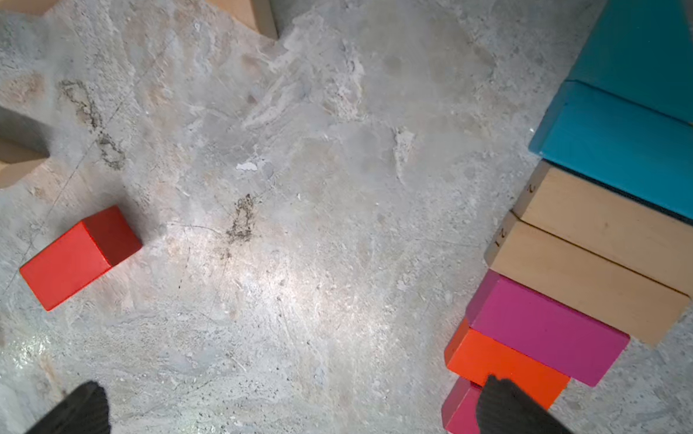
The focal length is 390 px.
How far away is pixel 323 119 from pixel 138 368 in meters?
0.190

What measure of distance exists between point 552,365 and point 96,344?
0.863 ft

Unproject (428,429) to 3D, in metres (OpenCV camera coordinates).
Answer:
(0.044, 0.111, 0.234)

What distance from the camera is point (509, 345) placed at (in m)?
0.203

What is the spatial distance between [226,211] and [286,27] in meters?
0.094

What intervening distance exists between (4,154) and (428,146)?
9.17 inches

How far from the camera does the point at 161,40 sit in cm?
19.3

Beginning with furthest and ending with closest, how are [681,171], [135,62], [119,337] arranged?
1. [119,337]
2. [135,62]
3. [681,171]

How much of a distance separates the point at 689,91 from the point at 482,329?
116 millimetres

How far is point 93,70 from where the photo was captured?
19.9cm

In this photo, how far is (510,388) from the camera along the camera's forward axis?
3.88 inches

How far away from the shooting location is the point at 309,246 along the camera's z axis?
0.214m

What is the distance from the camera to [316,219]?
210 mm

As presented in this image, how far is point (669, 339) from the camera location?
0.697 feet

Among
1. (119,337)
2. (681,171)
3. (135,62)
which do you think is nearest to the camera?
(681,171)

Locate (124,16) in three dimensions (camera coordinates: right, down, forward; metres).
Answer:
(-0.118, -0.099, 0.192)

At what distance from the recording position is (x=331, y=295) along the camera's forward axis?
22.0cm

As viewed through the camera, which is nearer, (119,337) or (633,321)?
(633,321)

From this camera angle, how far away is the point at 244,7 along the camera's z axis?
16.3 centimetres

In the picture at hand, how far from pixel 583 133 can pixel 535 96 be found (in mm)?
26

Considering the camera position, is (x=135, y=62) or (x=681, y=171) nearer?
(x=681, y=171)

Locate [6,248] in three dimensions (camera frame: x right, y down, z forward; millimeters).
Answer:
(-225, 19, 229)

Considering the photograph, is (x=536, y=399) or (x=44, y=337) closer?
(x=536, y=399)
